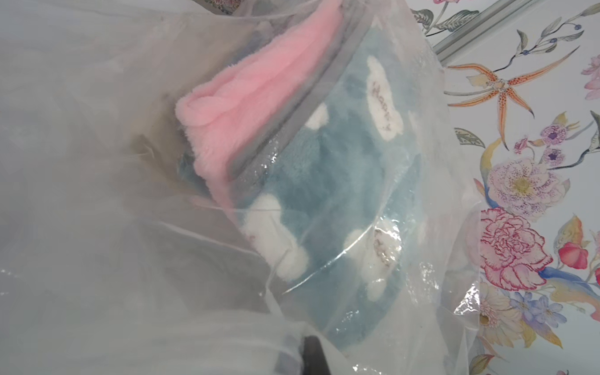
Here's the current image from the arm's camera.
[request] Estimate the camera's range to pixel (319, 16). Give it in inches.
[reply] About 9.6in.
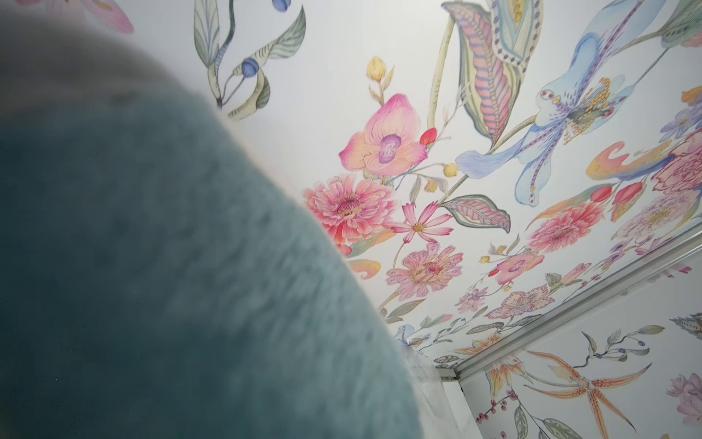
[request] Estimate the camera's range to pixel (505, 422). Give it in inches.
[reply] About 26.7in.
